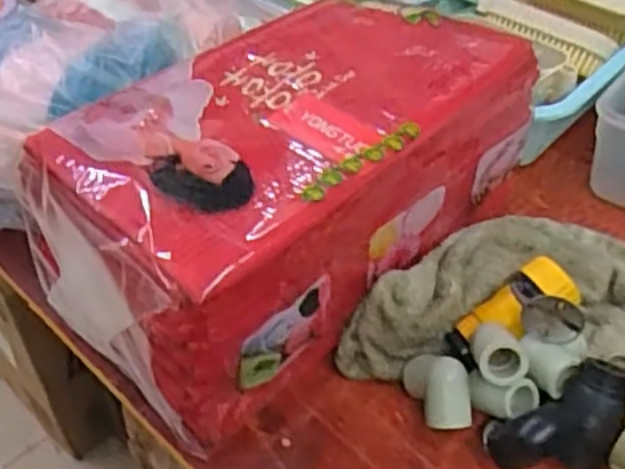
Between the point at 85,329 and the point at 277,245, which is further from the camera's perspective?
the point at 85,329

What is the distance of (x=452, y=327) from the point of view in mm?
495

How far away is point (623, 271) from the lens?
1.757 ft

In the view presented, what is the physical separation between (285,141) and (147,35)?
179 millimetres

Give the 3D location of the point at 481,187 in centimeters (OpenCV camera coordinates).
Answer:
(12.2, -3.5, 55.3)

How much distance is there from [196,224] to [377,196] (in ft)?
0.394

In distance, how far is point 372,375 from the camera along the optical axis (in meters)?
0.495

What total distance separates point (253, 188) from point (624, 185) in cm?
34.3

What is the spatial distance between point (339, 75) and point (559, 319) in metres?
0.210

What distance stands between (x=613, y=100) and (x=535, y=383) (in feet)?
0.870

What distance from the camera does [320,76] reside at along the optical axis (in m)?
0.507

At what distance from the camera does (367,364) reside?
19.40 inches

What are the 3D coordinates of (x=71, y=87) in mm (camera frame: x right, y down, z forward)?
(-180, -109, 545)

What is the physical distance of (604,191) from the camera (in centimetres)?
62.6

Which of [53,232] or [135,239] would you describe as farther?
[53,232]

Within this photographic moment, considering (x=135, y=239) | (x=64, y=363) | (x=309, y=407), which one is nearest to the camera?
(x=135, y=239)

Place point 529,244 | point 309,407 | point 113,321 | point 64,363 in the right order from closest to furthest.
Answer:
point 113,321, point 309,407, point 529,244, point 64,363

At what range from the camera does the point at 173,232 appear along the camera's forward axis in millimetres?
386

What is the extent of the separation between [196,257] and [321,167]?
0.342 feet

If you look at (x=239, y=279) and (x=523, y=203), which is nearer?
(x=239, y=279)

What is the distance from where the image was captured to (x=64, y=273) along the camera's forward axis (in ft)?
1.567

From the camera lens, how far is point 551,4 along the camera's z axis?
28.18 inches

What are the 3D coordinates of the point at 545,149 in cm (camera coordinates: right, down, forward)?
(20.5, -7.6, 67.3)
